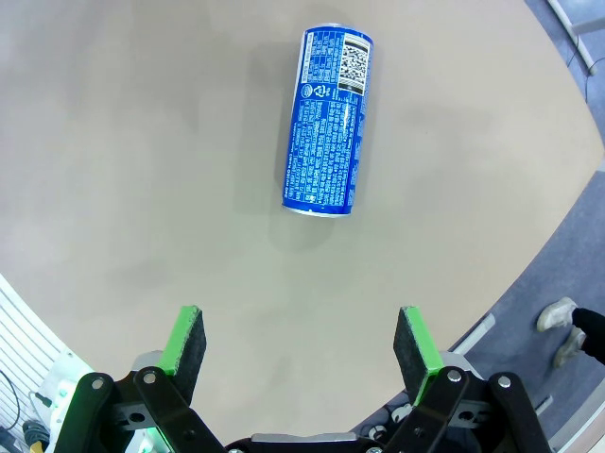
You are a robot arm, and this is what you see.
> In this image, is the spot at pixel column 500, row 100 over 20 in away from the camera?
no
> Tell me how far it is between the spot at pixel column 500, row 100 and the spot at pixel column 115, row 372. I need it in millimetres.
476 mm
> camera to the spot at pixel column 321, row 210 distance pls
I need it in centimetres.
23 cm
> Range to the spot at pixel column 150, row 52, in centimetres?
24 cm
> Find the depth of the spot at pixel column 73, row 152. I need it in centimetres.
25 cm
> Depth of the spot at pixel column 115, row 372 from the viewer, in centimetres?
30 cm
